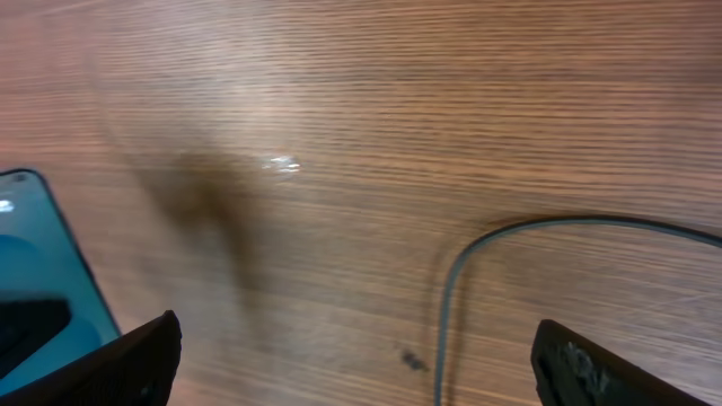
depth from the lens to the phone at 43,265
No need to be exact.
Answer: 18 cm
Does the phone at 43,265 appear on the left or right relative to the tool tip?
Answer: Left
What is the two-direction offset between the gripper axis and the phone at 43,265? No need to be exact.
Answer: 16 cm to the left and 3 cm down
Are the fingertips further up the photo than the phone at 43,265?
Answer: No
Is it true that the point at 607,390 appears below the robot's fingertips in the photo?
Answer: Yes
